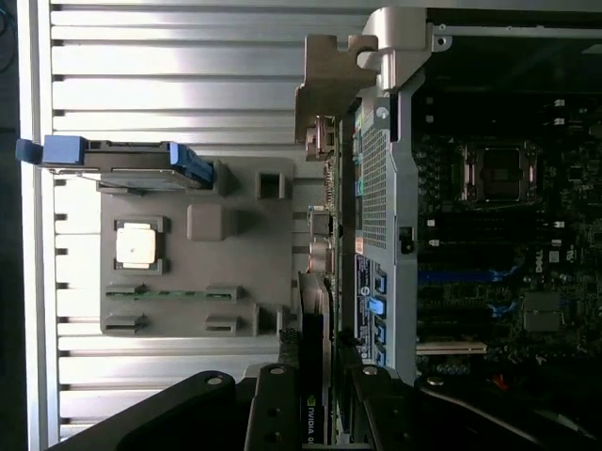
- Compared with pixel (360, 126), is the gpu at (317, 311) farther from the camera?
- No.
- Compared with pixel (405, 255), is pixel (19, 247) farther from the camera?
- Yes.
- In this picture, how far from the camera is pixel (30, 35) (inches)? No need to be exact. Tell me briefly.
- The distance from the camera to pixel (30, 35) is 17 in.
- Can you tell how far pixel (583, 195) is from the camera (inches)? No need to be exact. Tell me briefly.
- Pixel (583, 195) sits 17 in from the camera.
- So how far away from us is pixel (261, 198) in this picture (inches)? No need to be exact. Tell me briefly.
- Pixel (261, 198) has a depth from the camera of 16 in.
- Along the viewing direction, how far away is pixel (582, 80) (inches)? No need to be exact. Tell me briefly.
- The z-distance from the camera to pixel (582, 80) is 15 in.
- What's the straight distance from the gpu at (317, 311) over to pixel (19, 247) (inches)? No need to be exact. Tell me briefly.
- The 3D distance between the gpu at (317, 311) and pixel (19, 247) comes to 19 in.
